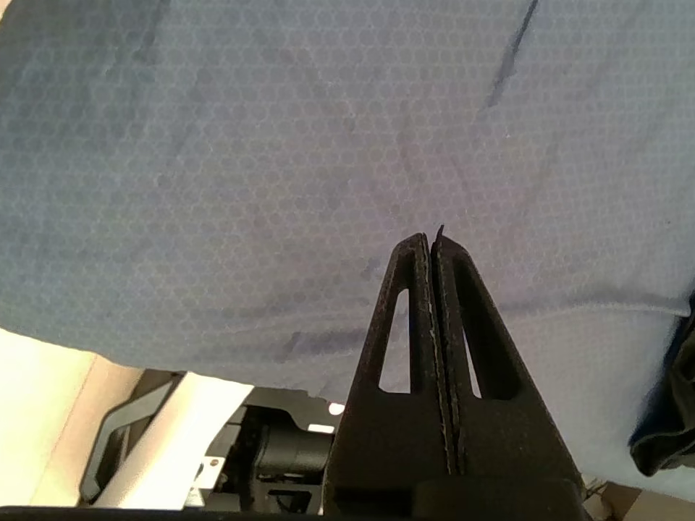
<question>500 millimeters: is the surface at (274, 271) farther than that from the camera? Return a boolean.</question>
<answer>False</answer>
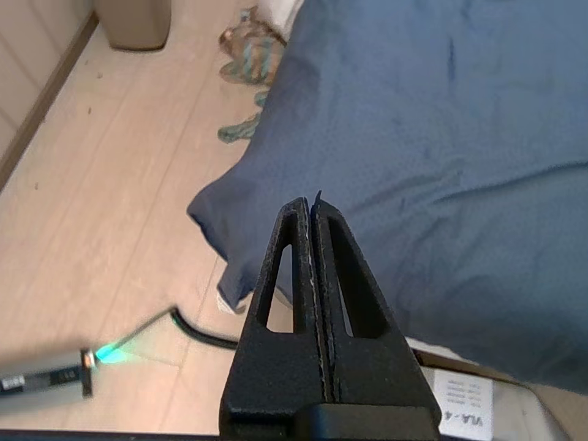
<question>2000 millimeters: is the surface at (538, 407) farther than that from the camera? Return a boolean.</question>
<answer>False</answer>
